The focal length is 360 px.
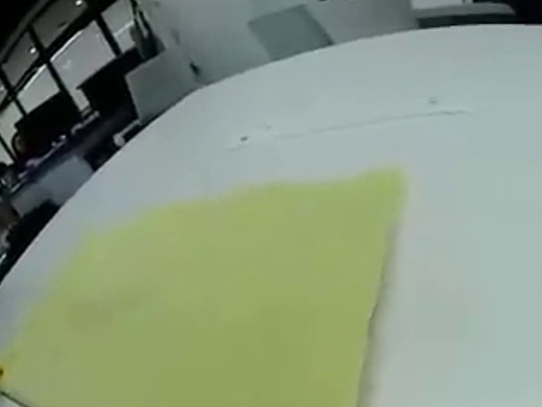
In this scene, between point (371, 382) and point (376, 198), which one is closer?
point (371, 382)

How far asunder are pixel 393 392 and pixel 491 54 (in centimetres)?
56.4

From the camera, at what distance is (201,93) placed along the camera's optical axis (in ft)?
3.337

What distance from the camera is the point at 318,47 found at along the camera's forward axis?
189.3 cm

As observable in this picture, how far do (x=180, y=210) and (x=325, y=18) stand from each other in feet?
7.865

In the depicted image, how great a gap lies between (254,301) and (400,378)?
9.5 centimetres

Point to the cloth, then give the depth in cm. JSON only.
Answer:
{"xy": [223, 344], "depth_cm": 18.1}

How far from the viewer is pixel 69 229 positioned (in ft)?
1.737

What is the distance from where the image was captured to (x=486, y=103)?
318 millimetres

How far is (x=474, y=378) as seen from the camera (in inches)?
4.52

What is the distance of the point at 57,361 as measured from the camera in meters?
0.240

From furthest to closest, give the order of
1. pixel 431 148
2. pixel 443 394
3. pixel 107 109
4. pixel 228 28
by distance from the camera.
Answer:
1. pixel 107 109
2. pixel 228 28
3. pixel 431 148
4. pixel 443 394

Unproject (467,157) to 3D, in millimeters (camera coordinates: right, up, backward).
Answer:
(146, 43, -247)

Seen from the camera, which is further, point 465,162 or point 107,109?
point 107,109

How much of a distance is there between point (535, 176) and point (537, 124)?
0.310 feet

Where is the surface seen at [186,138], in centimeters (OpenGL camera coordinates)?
(-14.6, 11.8, -61.2)

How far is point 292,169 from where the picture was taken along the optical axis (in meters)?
0.332

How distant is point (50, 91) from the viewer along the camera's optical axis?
146.15 inches
